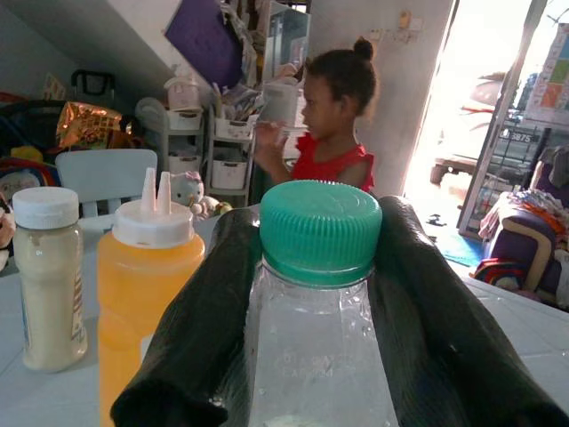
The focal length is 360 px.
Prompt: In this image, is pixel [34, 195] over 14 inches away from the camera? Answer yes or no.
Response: No.

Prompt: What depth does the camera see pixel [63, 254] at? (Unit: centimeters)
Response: 25.7 centimeters.

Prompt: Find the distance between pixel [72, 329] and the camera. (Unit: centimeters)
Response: 27.8 centimeters.

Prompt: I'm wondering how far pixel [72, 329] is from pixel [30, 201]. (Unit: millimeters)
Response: 104 millimeters.

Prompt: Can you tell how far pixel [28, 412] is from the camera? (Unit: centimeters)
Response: 25.1 centimeters.

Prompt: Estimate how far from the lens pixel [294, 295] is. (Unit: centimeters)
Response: 8.6 centimeters.

